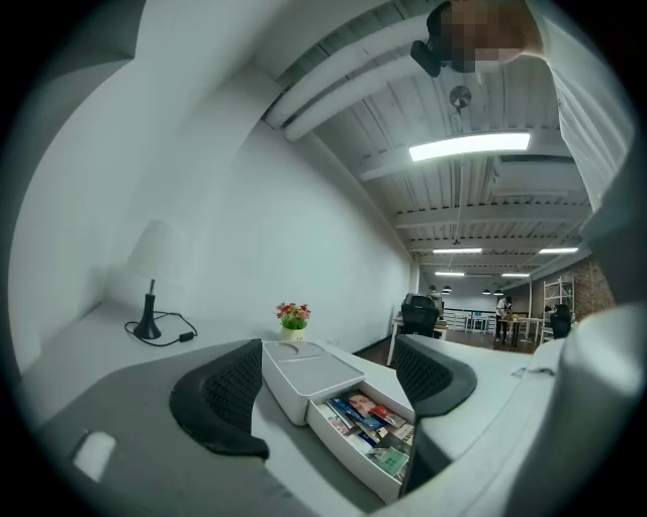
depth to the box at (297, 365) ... 33.6 centimeters.
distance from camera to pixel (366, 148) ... 178.7 centimeters.
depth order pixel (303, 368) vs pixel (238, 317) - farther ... Pixel (238, 317).
